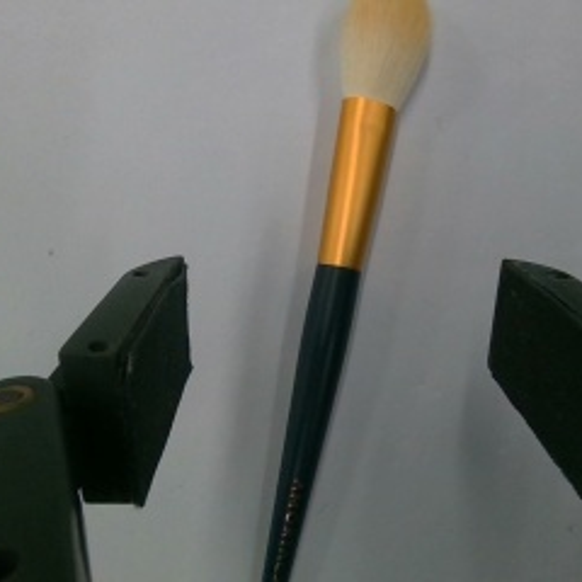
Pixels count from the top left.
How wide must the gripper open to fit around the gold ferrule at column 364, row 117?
1.5 cm
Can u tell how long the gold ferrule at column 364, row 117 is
4.5 cm
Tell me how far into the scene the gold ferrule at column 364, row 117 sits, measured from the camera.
14.3 cm
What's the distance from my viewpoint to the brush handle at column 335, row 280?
14.4 cm
